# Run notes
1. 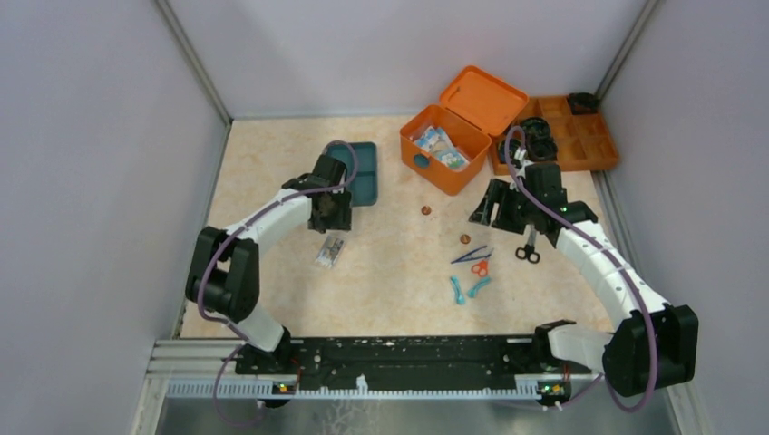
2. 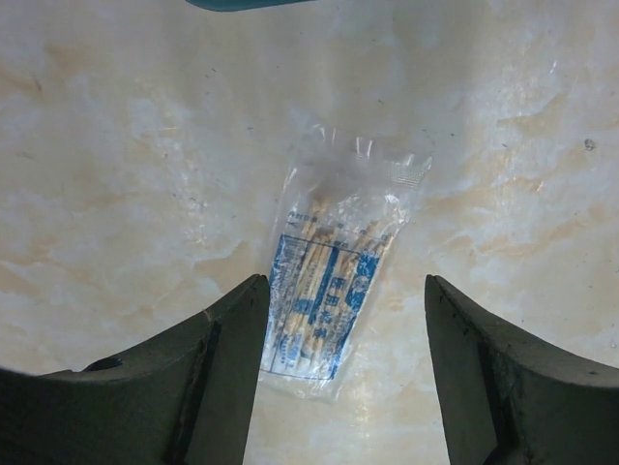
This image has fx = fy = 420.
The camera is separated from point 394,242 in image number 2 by one hundred ninety-two millimetres.
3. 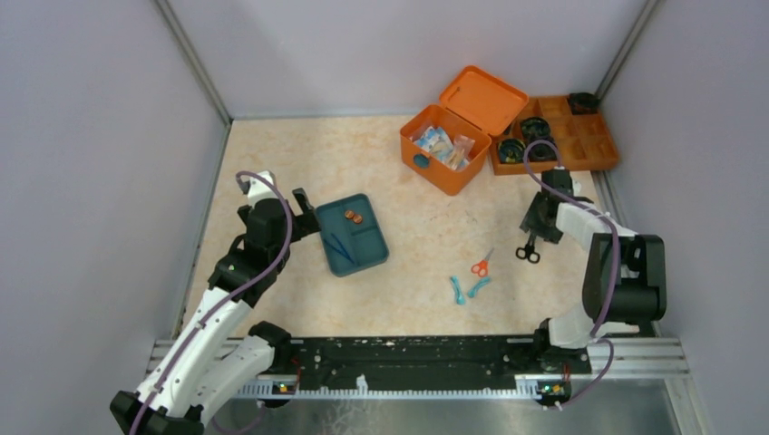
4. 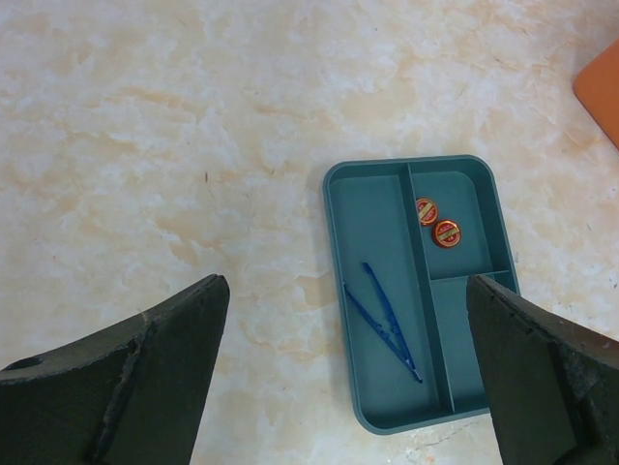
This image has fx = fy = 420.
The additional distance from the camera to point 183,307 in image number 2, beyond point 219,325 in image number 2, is one hundred sixteen millimetres.
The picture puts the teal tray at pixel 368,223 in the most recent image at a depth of three hundred sixty-seven millimetres.
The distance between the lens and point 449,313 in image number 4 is three hundred fifty-six millimetres.
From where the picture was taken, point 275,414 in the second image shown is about two hundred forty-seven millimetres away.
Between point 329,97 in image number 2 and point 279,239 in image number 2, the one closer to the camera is point 329,97 in image number 2.
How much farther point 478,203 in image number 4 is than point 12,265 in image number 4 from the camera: fifty-five millimetres.
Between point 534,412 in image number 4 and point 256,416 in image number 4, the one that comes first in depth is point 534,412 in image number 4.
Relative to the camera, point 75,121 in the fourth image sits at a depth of three hundred sixty millimetres.
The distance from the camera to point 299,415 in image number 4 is three hundred twenty-four millimetres.
